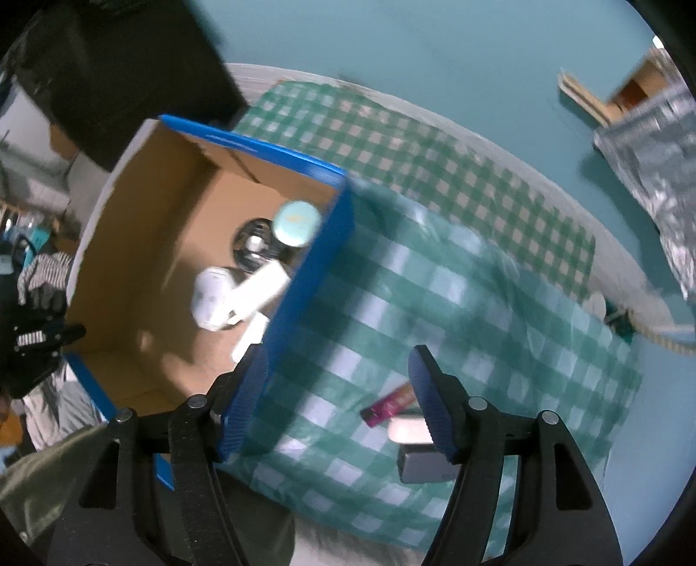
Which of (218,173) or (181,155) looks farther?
(218,173)

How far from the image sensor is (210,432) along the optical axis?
0.064 meters

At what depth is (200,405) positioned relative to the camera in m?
0.071

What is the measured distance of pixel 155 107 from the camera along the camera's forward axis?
0.566m

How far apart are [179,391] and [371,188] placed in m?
0.323

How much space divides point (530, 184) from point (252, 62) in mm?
941

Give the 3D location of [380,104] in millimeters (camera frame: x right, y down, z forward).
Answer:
(120, -490, 620)

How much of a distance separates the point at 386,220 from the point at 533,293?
0.603 feet

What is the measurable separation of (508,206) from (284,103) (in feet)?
2.280

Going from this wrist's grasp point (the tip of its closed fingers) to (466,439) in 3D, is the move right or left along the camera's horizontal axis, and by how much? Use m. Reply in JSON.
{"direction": "right", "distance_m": 0.036}

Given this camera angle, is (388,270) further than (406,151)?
No

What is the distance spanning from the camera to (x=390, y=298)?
257mm

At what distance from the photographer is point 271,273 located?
22.1 cm

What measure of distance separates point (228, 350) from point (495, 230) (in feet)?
2.058

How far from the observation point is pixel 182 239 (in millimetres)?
288

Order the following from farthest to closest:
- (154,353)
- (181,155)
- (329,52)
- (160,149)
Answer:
(329,52)
(154,353)
(181,155)
(160,149)

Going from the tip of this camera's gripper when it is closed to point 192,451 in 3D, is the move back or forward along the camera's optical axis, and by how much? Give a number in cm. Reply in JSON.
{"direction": "back", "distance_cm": 7.7}

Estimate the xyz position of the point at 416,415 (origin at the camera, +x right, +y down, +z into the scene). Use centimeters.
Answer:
(7.8, 13.1, 23.4)

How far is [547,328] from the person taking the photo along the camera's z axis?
233 millimetres

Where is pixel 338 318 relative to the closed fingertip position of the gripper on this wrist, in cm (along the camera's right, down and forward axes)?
(0.0, -0.1, 13.1)

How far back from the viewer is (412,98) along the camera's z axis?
0.557 metres

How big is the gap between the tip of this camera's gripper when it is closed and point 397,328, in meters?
0.137

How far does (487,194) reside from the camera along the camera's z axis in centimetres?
57.6

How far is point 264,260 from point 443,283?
0.176 meters

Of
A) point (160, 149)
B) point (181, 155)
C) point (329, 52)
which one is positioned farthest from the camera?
point (329, 52)

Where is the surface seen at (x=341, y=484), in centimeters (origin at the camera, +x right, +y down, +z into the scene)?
(0.5, 22.4, 23.6)
